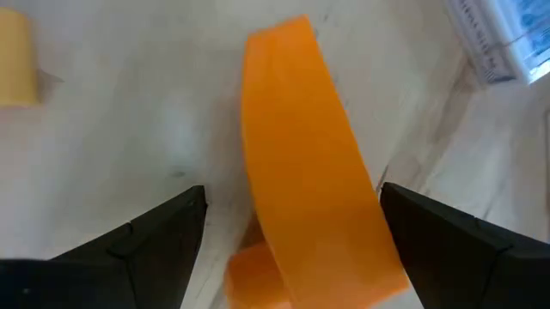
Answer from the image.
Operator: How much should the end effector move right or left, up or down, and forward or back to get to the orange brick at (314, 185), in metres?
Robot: Right: 0.002 meters, up: 0.016 meters and back: 0.019 meters.
